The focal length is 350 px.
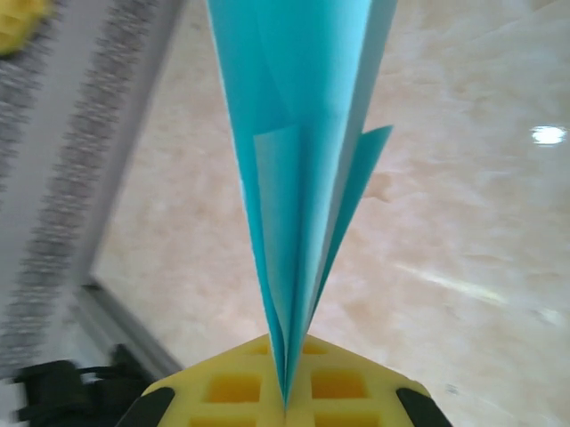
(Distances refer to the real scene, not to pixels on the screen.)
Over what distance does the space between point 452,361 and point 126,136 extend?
2.137ft

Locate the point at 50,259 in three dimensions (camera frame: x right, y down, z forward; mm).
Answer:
(-432, 77, 638)

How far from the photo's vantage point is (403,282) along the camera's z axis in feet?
0.948

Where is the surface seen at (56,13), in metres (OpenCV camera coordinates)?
(-0.374, -0.333, 0.567)

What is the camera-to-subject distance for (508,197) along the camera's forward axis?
0.837 feet

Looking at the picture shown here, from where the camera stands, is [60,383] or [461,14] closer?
[461,14]

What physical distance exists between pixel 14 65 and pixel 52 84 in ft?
0.174

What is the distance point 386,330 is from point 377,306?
0.068ft

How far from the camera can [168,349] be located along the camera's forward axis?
459 mm

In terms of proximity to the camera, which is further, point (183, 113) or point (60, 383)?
point (183, 113)

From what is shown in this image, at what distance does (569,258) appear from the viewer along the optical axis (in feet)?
0.742

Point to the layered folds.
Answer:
(298, 133)

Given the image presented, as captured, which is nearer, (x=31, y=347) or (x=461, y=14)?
(x=461, y=14)

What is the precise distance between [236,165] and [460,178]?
270 mm

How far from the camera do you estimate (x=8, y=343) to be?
62.0cm

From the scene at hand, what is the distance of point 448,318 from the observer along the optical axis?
263 mm

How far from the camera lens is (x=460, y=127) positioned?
0.942ft

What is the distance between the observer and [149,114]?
63.7cm
